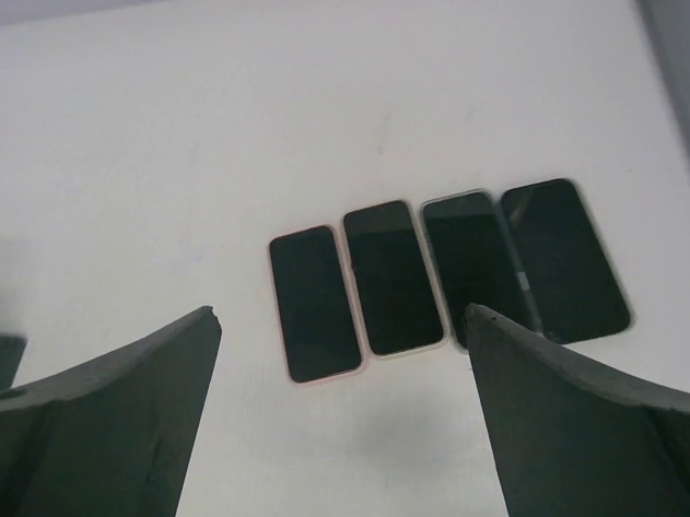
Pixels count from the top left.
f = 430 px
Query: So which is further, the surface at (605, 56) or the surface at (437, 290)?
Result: I think the surface at (605, 56).
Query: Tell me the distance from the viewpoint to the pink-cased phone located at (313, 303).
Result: About 16 in.
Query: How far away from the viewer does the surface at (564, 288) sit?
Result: I'd say 14 in.
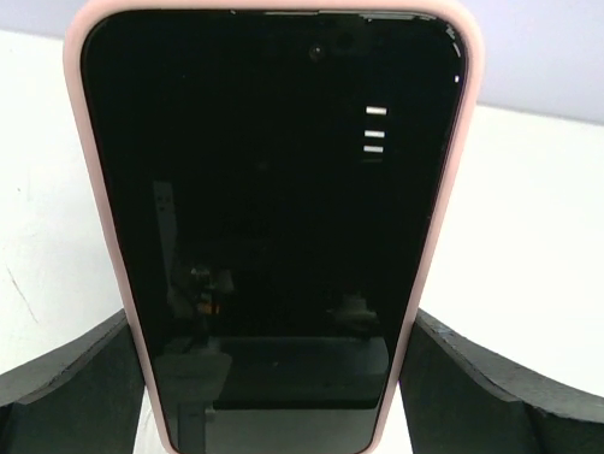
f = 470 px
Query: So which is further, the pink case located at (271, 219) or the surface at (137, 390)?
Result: I think the surface at (137, 390).
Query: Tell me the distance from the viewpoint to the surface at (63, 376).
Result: About 3 in.
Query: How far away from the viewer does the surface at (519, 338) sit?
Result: I'd say 12 in.
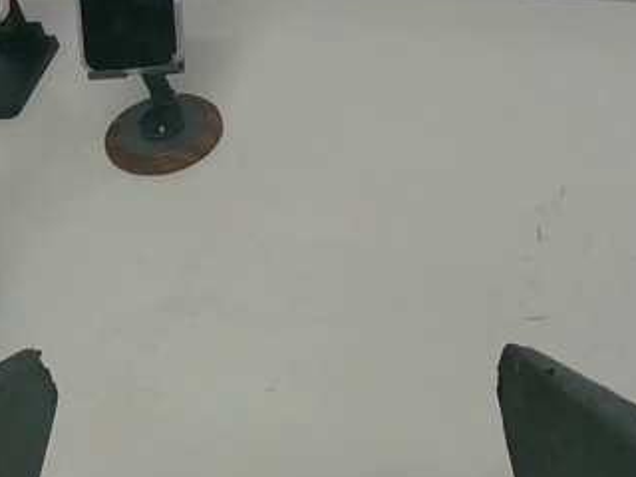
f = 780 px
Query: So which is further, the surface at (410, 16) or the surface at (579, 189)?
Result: I think the surface at (410, 16).
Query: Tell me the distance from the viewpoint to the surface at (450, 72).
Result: About 25 in.
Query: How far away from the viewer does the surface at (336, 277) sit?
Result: I'd say 19 in.
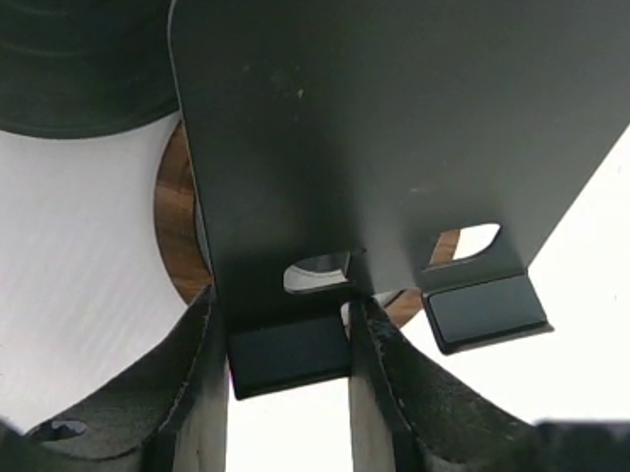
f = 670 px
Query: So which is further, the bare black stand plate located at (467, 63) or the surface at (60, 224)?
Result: I think the surface at (60, 224).
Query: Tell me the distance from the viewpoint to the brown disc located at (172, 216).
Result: About 7 in.
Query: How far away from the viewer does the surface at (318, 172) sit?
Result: I'd say 4 in.
